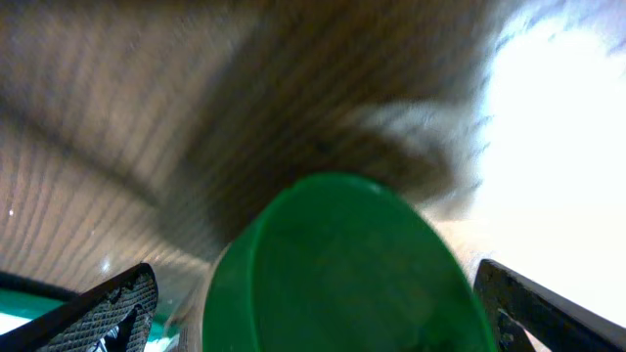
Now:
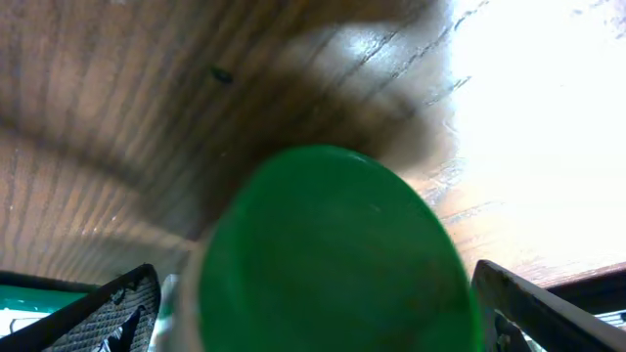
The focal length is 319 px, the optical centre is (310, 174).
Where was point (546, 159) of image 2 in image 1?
[590, 238]
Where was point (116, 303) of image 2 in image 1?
on the gripper
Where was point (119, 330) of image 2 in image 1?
on the gripper
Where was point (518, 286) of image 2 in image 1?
on the gripper
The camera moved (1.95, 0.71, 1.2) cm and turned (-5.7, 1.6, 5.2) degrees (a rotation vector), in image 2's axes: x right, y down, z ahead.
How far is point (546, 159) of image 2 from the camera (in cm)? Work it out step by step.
In image 1: (590, 238)
Lens distortion: small
Without the rotation = (590, 238) rotated by (5.7, -1.6, -5.2) degrees = (575, 180)
Disparity in x = 575 - 546 = 29 px
Pixels from centre = 575 - 310 = 265 px
Depth = (focal length * move right - pixels from centre * move ahead) / disparity = (319 * 1.95 - 265 * 1.2) / 29 = (622.05 - 318) / 29 = 304.05 / 29 = 10.5 cm
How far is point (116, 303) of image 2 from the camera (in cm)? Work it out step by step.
In image 1: it moves with the camera, so can't triangulate
Depth ≈ 7.6 cm
